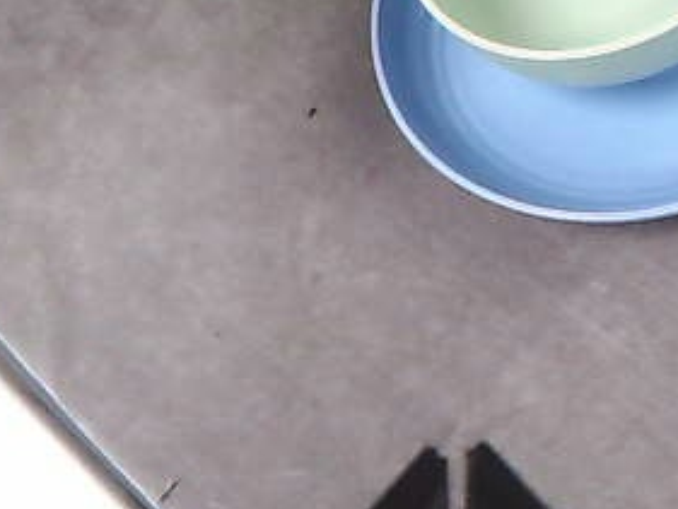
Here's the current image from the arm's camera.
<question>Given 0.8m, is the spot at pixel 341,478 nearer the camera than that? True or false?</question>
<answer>True</answer>
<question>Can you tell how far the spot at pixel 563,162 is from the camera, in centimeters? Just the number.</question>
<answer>38.4</answer>
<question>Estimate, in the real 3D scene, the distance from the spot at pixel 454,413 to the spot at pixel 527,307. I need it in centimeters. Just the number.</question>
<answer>4.4</answer>
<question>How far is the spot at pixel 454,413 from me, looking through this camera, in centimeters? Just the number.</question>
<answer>37.0</answer>
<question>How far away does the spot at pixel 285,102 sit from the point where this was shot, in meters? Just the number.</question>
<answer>0.454</answer>
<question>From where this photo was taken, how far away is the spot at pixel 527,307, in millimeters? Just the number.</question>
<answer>374</answer>
